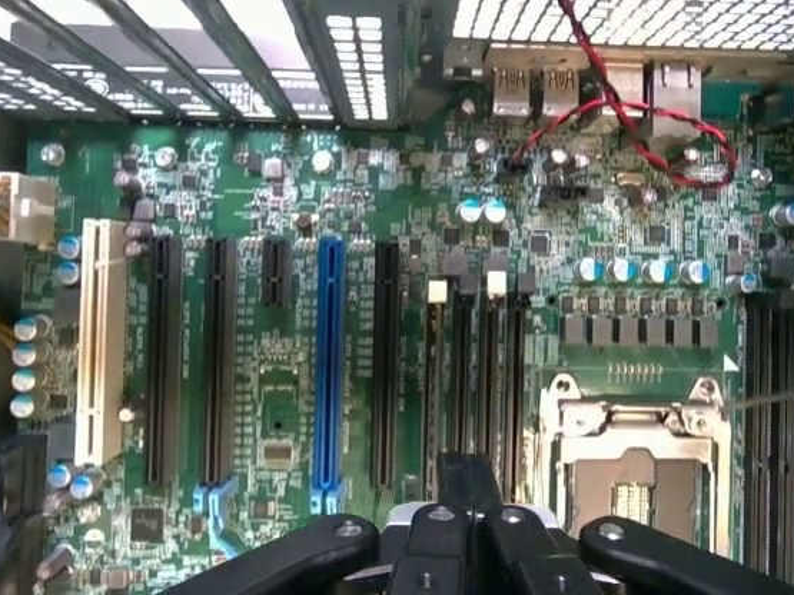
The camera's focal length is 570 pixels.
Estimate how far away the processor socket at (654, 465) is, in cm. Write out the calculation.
Physical span ~ 7.7 cm
Opposite edges: (534, 463), (730, 467)
Apparent span = sqrt((730 - 534)**2 + (467 - 463)**2) = 196 px
Distance from the camera = focal length * physical span / apparent span = 570 * 7.7 / 196 = 22.4 cm
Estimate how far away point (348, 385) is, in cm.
21.2
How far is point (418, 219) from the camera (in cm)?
21.4
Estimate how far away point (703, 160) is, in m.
0.22
